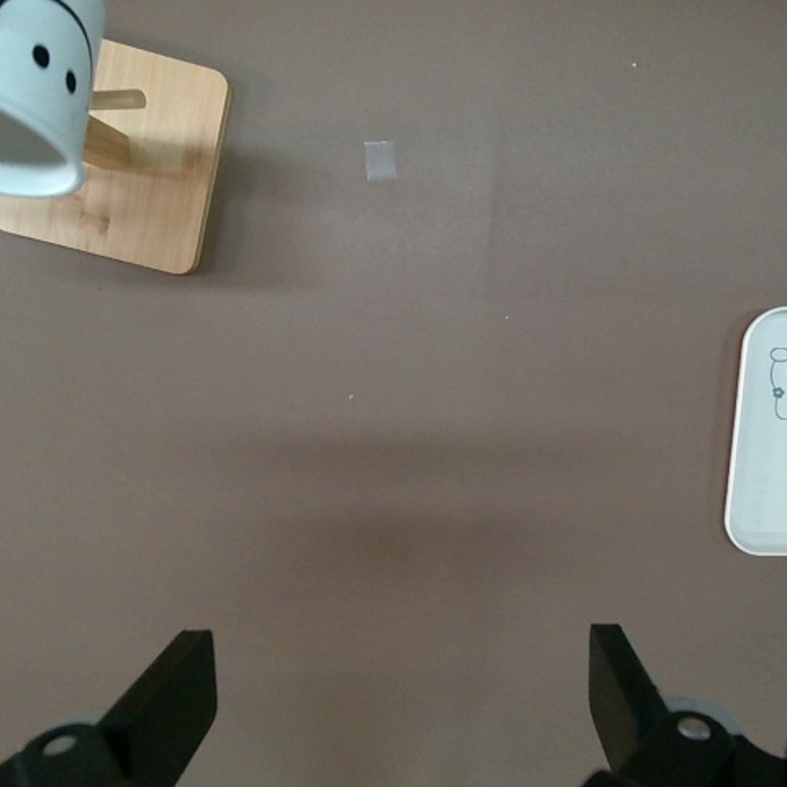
Does the small pale scrap near (381, 154) lie closer than 200 mm to the tips of the claw? Write 1 for yes and 0 for no. Answer: 0
